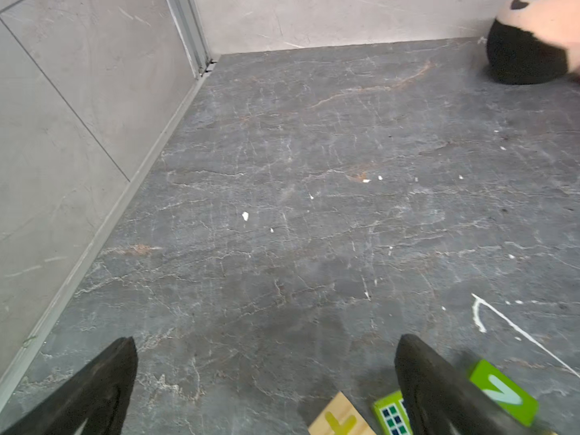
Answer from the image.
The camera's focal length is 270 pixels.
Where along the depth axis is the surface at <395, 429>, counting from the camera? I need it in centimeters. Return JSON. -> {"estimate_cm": 16.4}
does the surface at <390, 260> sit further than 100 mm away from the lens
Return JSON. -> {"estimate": true}
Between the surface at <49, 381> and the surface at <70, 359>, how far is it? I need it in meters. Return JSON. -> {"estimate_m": 0.019}
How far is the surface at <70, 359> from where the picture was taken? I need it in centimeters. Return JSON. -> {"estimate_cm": 21.8}
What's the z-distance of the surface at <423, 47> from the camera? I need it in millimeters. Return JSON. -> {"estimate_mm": 403}
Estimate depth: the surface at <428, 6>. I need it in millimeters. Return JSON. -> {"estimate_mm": 404}
